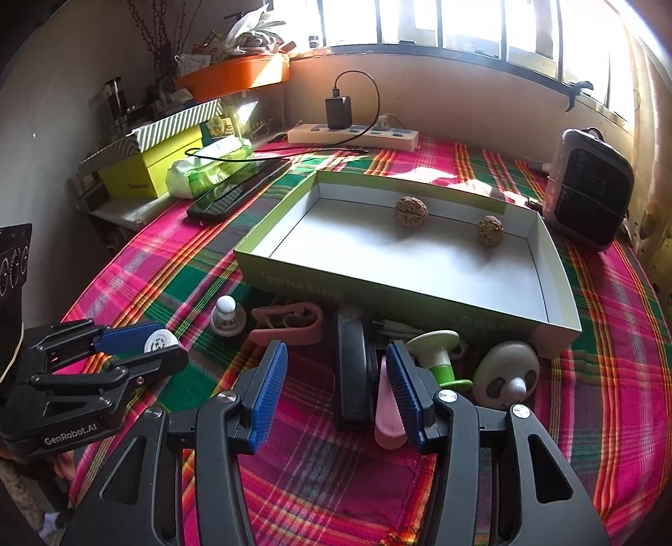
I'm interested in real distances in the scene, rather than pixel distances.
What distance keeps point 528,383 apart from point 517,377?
0.43 inches

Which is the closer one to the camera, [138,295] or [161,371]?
[161,371]

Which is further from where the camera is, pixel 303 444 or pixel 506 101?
pixel 506 101

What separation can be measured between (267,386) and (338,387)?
4.0 cm

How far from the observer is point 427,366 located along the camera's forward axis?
12.0 cm

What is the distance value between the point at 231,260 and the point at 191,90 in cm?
52.9

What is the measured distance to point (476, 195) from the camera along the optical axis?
213 millimetres

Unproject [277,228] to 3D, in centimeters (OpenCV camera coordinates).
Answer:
(-4.8, -4.6, 21.7)

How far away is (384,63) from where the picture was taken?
414 millimetres

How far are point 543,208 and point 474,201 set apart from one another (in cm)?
12.4

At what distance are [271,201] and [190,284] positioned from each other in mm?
142

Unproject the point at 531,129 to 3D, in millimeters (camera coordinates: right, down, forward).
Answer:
(420, -325, 356)

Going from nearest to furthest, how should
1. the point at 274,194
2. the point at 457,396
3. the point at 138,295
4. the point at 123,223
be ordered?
the point at 457,396, the point at 138,295, the point at 274,194, the point at 123,223

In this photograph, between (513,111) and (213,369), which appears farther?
(513,111)

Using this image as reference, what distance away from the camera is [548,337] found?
0.378 ft

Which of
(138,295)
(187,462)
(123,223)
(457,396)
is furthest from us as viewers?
(123,223)

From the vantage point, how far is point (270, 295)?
0.628ft

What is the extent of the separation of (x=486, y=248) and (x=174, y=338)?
0.264 m

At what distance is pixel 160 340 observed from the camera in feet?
0.475

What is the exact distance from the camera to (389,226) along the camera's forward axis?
0.778ft

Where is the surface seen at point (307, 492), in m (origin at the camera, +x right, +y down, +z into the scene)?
(-0.013, 0.105, 0.098)

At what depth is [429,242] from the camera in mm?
218

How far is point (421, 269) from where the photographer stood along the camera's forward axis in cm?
19.6
